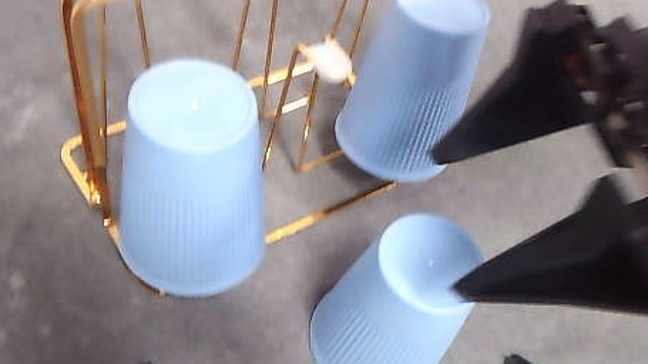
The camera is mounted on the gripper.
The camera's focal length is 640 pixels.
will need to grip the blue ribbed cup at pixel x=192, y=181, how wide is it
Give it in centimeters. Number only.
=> 6.6
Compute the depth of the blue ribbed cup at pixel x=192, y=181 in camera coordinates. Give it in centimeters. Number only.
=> 29.2
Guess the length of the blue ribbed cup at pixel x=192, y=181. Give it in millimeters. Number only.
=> 123
